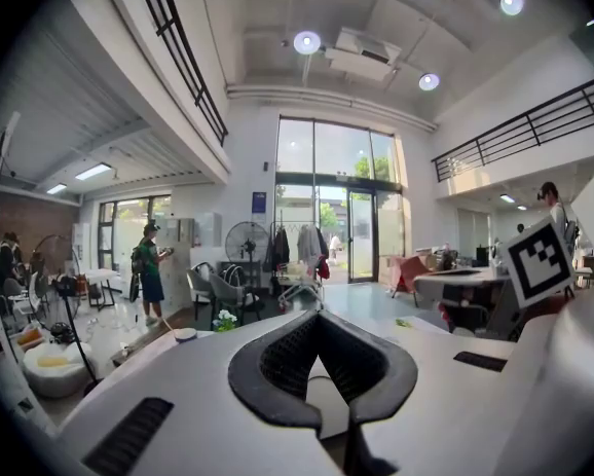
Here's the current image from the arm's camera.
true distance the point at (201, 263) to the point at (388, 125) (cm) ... 558
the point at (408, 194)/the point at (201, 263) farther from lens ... point at (408, 194)
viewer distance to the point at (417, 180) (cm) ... 353
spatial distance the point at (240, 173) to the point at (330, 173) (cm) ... 211
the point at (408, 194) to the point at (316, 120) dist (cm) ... 327
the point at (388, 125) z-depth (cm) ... 350
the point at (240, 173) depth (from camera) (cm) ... 319
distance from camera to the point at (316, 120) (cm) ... 361
